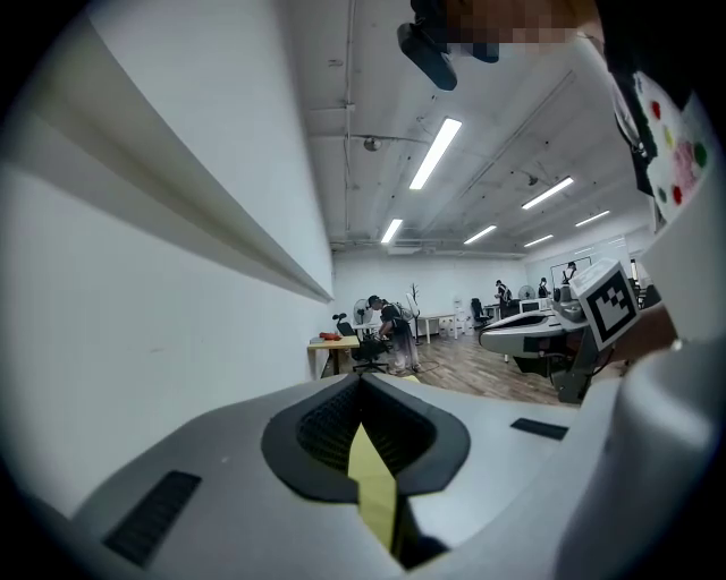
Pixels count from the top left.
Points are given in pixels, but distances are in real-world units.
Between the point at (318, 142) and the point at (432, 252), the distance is 15.1 ft.
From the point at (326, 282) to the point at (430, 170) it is 8.2 ft.
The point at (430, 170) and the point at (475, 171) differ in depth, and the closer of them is the point at (430, 170).
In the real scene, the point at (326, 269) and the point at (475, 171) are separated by 11.4 ft, point to point.
